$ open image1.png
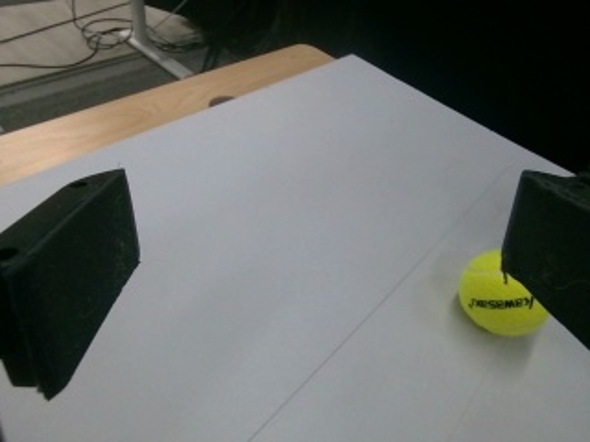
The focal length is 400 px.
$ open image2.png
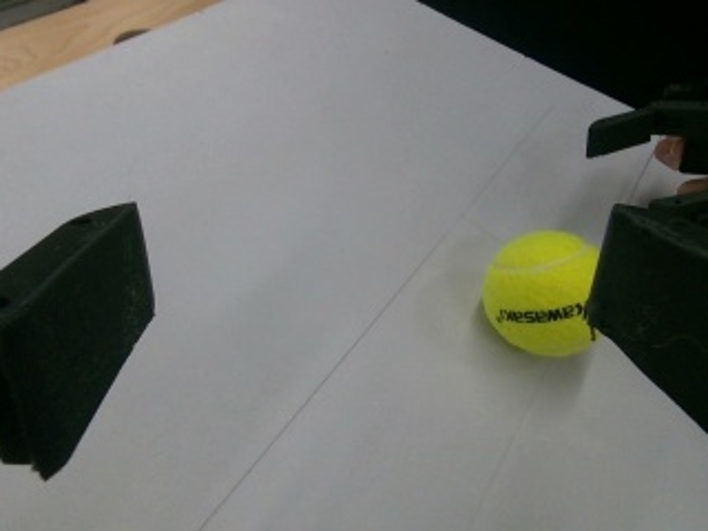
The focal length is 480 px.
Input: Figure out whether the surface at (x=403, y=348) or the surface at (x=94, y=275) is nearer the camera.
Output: surface at (x=94, y=275)
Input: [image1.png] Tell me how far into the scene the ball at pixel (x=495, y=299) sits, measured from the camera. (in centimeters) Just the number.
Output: 29.1
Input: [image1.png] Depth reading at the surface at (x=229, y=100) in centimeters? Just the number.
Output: 54.0
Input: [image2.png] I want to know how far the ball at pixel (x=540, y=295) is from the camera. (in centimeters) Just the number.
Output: 23.3
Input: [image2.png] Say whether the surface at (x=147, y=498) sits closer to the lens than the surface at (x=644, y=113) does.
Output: yes
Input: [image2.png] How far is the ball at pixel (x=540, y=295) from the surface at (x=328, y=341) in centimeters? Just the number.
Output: 10.9
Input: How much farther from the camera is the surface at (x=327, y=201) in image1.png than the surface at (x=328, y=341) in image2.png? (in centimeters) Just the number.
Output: 14.5
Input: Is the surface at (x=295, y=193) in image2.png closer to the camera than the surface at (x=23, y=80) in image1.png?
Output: yes
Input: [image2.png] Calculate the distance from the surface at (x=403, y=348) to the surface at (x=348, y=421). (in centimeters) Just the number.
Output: 5.2
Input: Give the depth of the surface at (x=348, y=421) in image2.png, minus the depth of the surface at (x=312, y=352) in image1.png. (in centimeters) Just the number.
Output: -5.5
